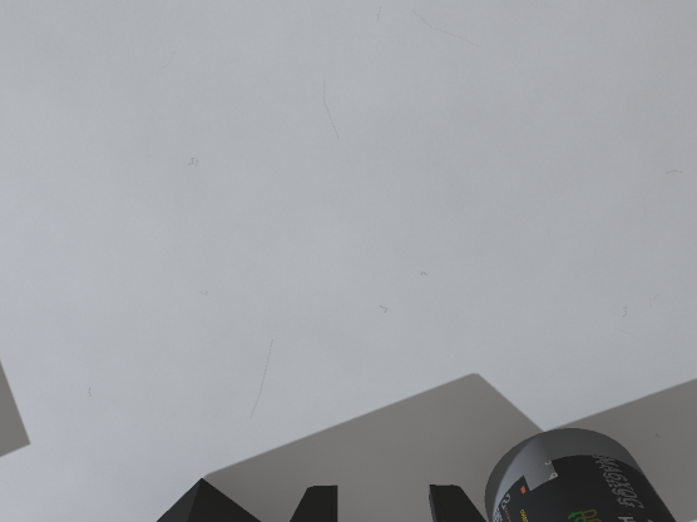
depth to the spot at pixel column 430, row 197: 19.9 cm
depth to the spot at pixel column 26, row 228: 20.2 cm
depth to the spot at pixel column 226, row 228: 20.2 cm
